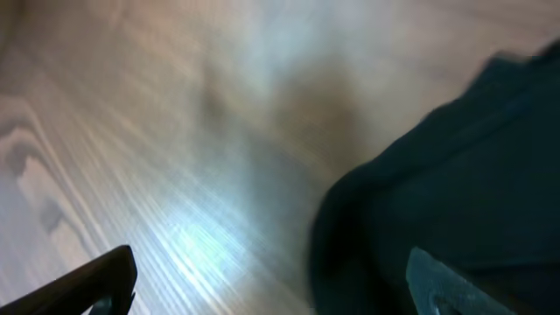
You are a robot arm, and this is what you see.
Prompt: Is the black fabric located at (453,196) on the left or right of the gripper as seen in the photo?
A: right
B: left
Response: A

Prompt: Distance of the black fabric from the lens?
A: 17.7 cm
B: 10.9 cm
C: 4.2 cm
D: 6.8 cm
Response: A

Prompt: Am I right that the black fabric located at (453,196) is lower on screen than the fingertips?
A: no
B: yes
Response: A

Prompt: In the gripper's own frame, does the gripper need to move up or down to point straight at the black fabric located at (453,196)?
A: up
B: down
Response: B

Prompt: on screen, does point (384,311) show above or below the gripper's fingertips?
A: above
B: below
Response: B

